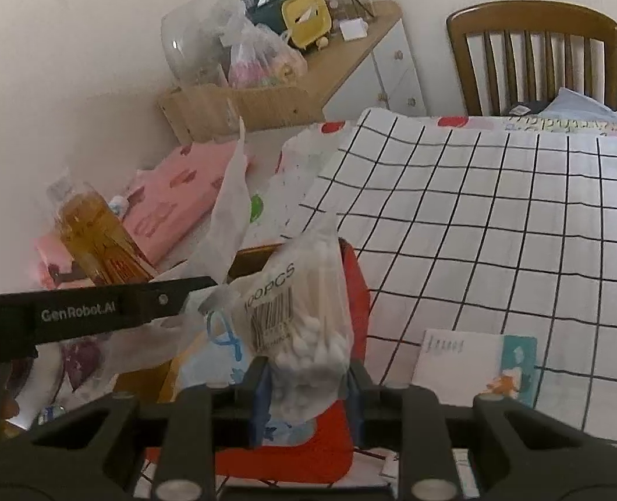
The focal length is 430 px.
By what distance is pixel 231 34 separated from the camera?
2.272 ft

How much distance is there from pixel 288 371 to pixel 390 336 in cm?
22.4

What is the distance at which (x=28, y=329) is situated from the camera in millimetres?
127

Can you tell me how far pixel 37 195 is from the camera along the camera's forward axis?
63.0cm

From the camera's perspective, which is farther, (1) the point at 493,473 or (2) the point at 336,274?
(2) the point at 336,274

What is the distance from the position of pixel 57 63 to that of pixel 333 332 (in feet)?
2.49

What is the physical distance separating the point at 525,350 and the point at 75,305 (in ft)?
0.89

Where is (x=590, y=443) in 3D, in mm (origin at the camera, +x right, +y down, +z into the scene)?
(51, 34, 60)

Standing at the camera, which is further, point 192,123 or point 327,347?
point 192,123

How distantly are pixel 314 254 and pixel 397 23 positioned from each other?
1.06m

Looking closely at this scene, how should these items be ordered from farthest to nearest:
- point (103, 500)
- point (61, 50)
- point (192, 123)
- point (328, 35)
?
point (328, 35), point (192, 123), point (61, 50), point (103, 500)

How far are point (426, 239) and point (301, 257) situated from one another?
28.1 cm

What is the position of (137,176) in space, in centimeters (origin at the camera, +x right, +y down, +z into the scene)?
(-33.2, -14.7, 79.0)

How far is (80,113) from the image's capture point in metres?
0.68

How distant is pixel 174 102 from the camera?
789 millimetres

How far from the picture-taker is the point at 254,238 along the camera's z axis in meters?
0.51

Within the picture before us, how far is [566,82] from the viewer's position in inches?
35.41

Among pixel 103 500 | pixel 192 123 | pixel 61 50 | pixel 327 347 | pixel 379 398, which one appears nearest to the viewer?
pixel 103 500

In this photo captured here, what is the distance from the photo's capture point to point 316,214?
49.3 cm

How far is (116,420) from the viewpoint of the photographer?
74 mm

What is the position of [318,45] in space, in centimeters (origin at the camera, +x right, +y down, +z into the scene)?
(2.2, -48.6, 94.7)

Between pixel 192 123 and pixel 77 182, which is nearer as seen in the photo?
pixel 77 182

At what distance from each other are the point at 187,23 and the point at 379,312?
0.68 metres
